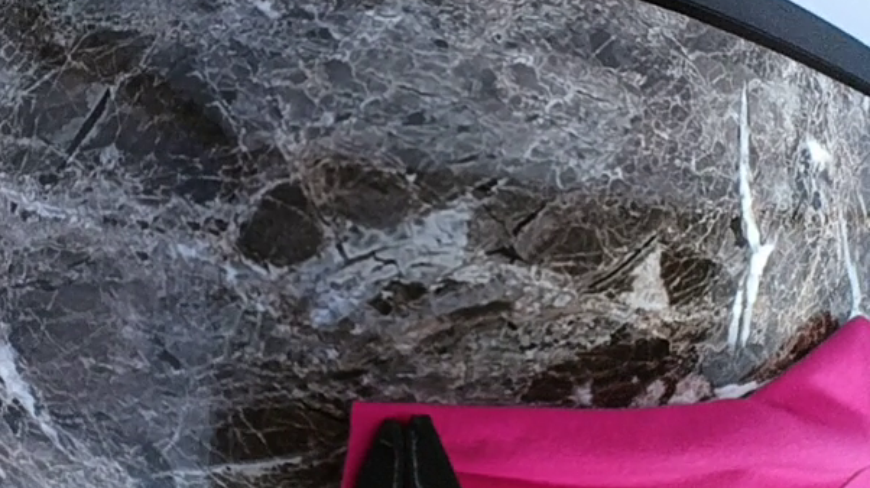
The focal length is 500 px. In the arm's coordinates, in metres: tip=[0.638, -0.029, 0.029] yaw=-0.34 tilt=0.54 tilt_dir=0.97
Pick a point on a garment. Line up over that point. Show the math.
Garment: pixel (781, 452)
Going straight down, the gripper lands at: (406, 436)
Gap right in the picture ≈ 0.110 m
Gap up in the picture ≈ -0.028 m
Picture right, in the arm's axes = (cos(yaw), sin(yaw)) = (cos(-0.34), sin(-0.34)) = (0.943, -0.333)
Picture up, in the arm's axes = (-sin(yaw), cos(yaw)) = (0.333, 0.943)
Move = gap right * picture right + gap up * picture up = 0.110 * (0.943, -0.333) + (-0.028) * (0.333, 0.943) = (0.094, -0.063) m
Target = tip + move = (0.638, -0.029) + (0.094, -0.063) = (0.732, -0.092) m
Length of the move = sqrt(0.094^2 + (-0.063)^2) = 0.113 m
Already lined up (within 0.02 m)? 0.113 >= 0.02, so no
